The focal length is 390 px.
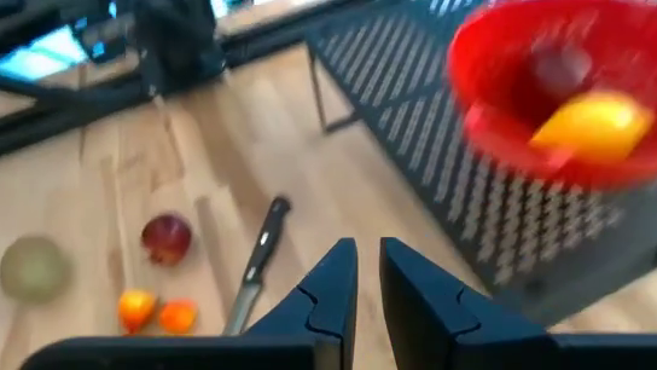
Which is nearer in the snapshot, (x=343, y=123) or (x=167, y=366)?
(x=167, y=366)

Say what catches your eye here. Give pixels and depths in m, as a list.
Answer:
- yellow fruit [593,126]: 0.205 m
- red bowl [582,81]: 0.241 m

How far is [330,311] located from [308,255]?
0.336 m

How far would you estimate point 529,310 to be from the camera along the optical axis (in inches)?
8.01

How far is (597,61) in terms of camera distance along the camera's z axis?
0.263m

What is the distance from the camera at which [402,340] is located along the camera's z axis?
83 millimetres

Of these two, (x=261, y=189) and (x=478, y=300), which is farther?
(x=261, y=189)

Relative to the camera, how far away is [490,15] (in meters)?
0.258

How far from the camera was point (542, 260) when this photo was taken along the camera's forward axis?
219mm

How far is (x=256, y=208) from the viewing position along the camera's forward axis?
17.42 inches

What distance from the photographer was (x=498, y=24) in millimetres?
263

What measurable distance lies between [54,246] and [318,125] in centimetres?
32.4

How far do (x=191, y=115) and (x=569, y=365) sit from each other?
0.579m

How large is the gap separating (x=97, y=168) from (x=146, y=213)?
0.401 feet

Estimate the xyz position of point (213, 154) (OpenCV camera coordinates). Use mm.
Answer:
(-147, -39, 506)

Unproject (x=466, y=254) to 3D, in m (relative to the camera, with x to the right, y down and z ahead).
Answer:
(0.081, 0.041, 0.228)

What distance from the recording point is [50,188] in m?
0.511

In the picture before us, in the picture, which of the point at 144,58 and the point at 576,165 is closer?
the point at 576,165
